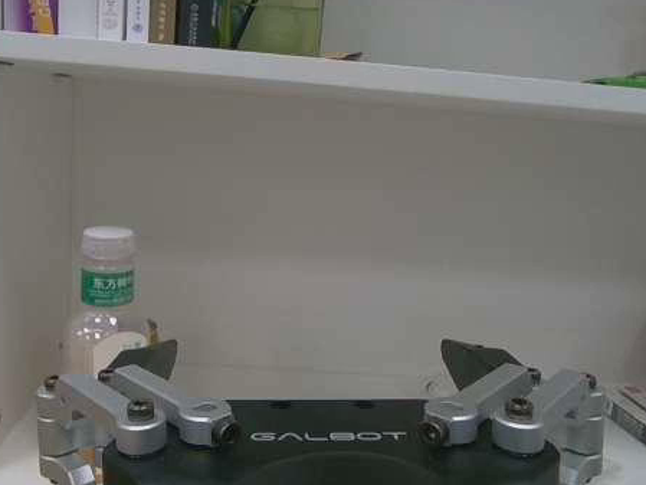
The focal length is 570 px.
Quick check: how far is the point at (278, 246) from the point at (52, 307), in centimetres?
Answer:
25.7 cm
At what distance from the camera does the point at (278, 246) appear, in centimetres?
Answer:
66.4 cm
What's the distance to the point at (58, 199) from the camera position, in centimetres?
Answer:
58.5 cm
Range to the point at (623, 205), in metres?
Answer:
0.701 m
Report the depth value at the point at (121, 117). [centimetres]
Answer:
61.1 cm
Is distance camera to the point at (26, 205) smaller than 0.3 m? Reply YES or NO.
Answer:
NO
